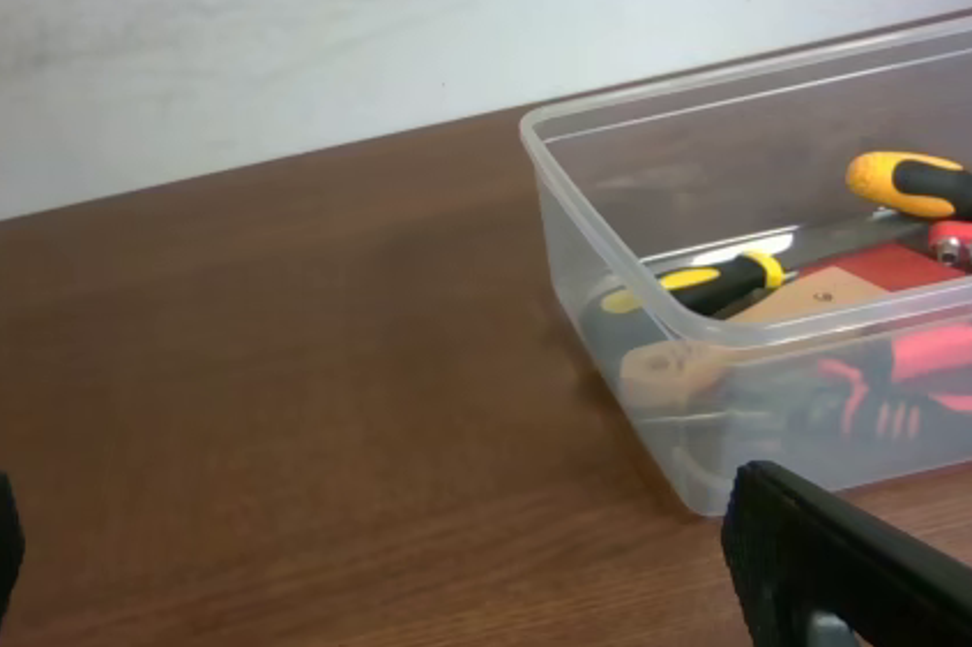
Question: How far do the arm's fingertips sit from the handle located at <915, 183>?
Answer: approximately 396 mm

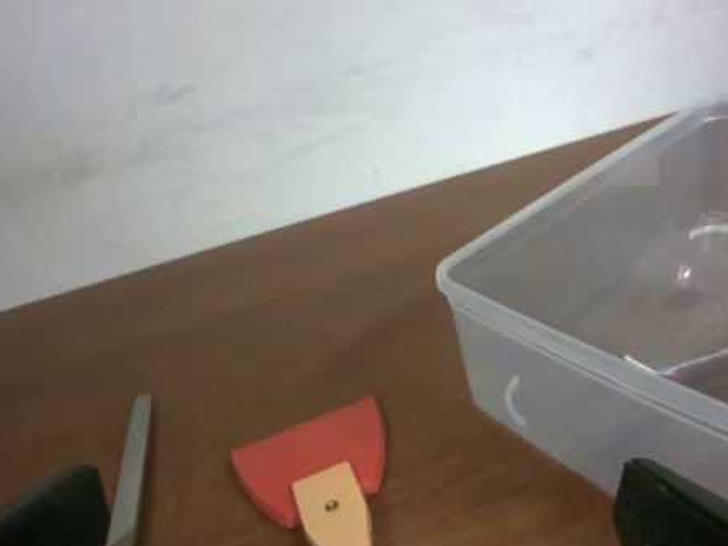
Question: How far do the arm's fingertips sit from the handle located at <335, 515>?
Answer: approximately 199 mm

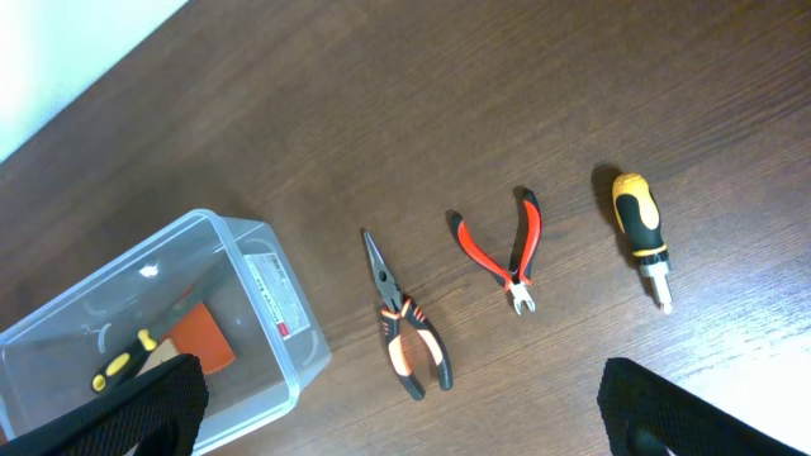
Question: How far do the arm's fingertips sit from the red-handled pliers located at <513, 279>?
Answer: approximately 290 mm

